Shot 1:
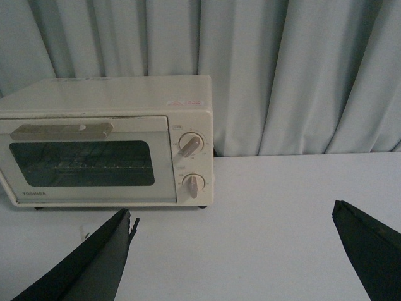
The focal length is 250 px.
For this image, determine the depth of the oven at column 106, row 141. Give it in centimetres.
37.8
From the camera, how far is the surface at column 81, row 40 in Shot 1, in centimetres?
47.6
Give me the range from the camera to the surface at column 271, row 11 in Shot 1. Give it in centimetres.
44.8
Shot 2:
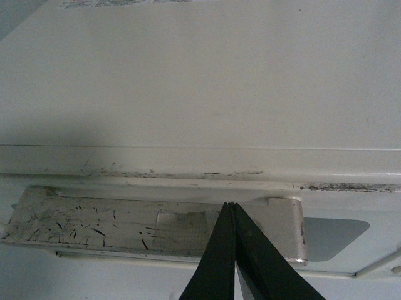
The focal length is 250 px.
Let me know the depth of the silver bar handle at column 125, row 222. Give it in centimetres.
10.9
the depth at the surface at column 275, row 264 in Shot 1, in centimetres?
36.5
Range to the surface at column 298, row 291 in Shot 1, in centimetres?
33.0
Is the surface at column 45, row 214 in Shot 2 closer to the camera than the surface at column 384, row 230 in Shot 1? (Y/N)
N
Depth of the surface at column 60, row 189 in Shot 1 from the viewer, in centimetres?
42.5
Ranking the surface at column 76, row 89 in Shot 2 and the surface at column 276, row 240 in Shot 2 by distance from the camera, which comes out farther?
surface at column 76, row 89 in Shot 2
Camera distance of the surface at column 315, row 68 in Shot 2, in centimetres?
13.3
